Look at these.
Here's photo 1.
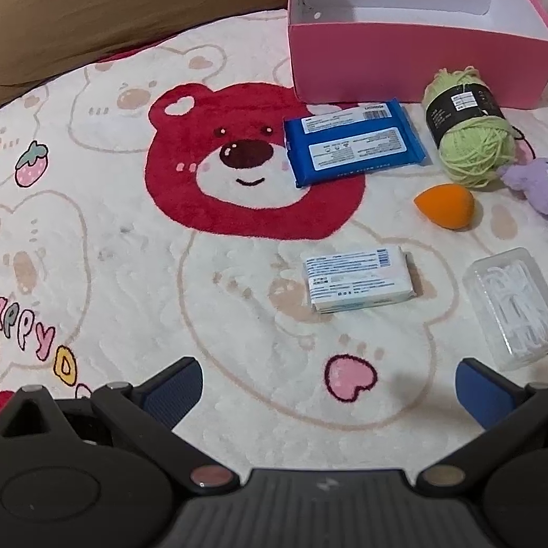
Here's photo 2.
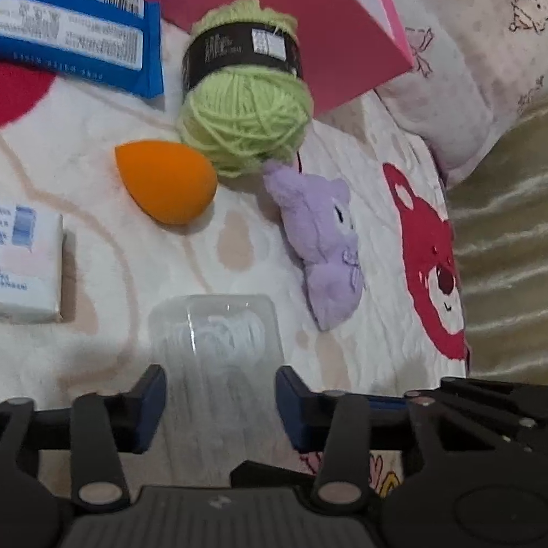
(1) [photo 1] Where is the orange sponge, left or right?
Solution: right
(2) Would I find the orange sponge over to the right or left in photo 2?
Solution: left
